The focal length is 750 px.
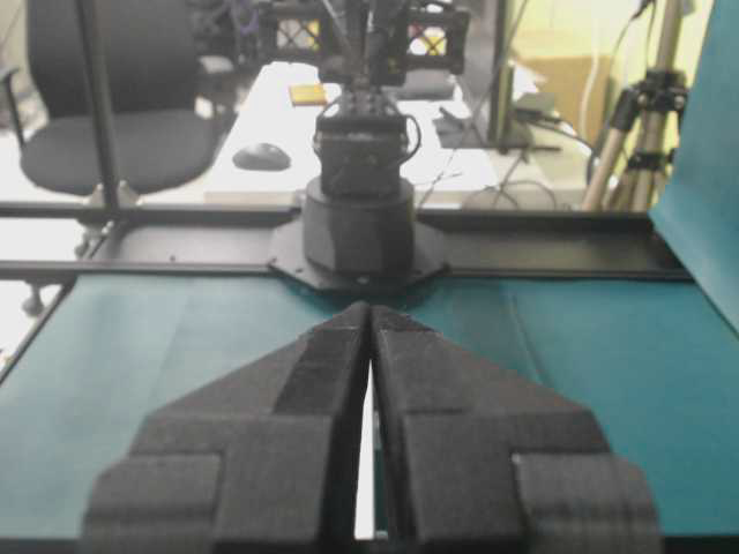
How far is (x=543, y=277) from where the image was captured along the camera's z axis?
736mm

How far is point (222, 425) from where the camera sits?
86mm

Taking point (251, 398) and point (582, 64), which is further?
point (582, 64)

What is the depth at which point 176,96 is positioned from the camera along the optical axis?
2.281 m

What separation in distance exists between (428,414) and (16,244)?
0.838 metres

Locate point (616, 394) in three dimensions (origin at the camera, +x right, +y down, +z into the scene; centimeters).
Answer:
(19.3, 8.2, 57.7)

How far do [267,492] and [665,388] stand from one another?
0.565 m

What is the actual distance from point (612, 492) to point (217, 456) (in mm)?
42

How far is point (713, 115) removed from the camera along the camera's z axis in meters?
0.670

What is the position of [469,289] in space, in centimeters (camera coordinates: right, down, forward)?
(10.0, 0.1, 71.8)

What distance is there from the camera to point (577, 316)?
2.226 feet

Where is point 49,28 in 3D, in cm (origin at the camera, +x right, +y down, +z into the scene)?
(-88.5, -72.9, 209.9)

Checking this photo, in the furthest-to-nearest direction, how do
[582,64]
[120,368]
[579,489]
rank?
1. [582,64]
2. [120,368]
3. [579,489]

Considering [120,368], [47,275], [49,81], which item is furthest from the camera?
[49,81]

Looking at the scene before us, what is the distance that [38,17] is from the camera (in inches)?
82.02

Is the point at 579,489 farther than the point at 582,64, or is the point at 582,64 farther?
the point at 582,64

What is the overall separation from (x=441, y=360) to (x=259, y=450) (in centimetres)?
3.8

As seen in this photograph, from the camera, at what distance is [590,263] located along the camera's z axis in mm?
784

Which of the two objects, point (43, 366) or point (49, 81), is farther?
point (49, 81)

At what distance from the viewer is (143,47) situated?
2.195 meters

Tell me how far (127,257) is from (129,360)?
197 millimetres

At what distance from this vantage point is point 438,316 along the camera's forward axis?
0.669 meters
